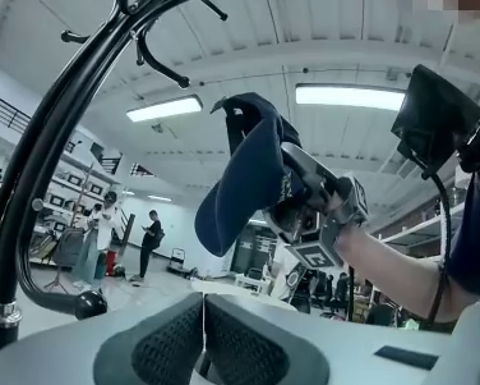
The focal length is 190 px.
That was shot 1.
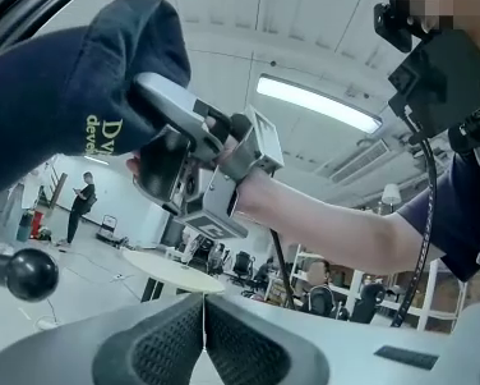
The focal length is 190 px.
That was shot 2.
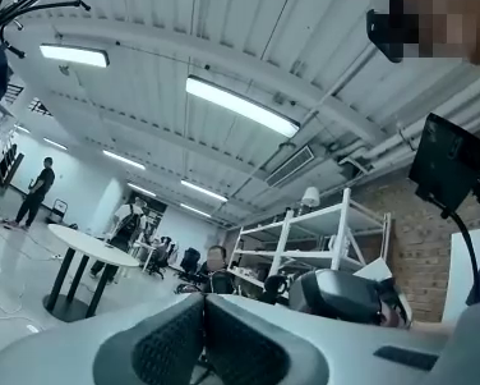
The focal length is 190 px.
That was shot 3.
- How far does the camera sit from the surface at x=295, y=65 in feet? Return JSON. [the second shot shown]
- {"estimate_ft": 5.6}
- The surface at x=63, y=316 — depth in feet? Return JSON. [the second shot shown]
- {"estimate_ft": 3.4}
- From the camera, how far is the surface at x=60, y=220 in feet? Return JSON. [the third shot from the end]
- {"estimate_ft": 7.0}
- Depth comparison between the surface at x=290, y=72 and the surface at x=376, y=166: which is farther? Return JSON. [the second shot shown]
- {"estimate": "surface at x=376, y=166"}
